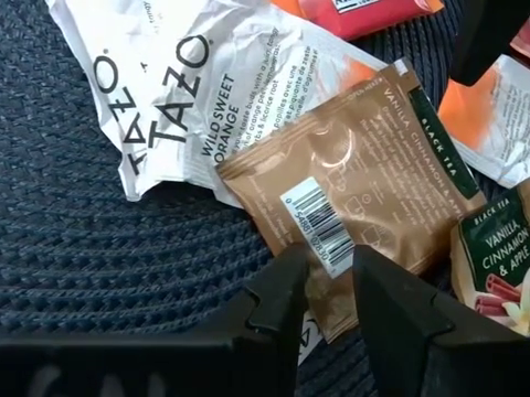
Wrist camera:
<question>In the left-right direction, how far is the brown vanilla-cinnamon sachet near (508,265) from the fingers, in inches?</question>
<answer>right 2.3</answer>
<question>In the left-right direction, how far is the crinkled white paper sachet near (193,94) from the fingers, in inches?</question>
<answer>left 1.4</answer>
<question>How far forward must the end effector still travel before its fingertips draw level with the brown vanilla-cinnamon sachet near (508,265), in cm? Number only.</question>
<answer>0.8</answer>
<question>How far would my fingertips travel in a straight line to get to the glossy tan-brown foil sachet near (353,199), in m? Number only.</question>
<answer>0.023</answer>
